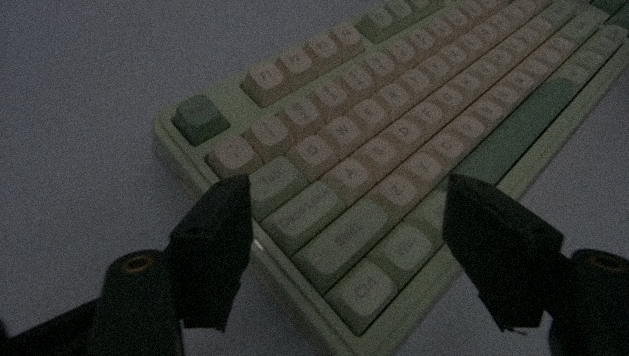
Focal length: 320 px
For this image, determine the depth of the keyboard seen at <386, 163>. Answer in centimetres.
The distance from the camera to the keyboard seen at <386, 163> is 14.4 cm.
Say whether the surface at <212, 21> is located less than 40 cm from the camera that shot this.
yes
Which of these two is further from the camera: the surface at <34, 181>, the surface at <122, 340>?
Between the surface at <34, 181> and the surface at <122, 340>, the one lying at greater depth is the surface at <34, 181>.
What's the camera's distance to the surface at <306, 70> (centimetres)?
The camera sees the surface at <306, 70> at a depth of 16.5 cm.
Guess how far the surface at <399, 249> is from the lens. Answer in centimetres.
From the viewpoint of this photo, the surface at <399, 249> is 12.4 cm away.
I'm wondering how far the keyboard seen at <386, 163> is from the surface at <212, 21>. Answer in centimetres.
The segment joining the surface at <212, 21> and the keyboard seen at <386, 163> has a length of 18.3 cm.
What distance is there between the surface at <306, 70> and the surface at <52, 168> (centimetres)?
distance from the surface at <306, 70> to the surface at <52, 168> is roughly 14.0 cm
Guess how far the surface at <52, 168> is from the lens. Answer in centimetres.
The surface at <52, 168> sits 16.4 cm from the camera.
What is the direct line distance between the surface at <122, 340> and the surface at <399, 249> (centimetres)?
The Euclidean distance from the surface at <122, 340> to the surface at <399, 249> measures 9.7 cm.
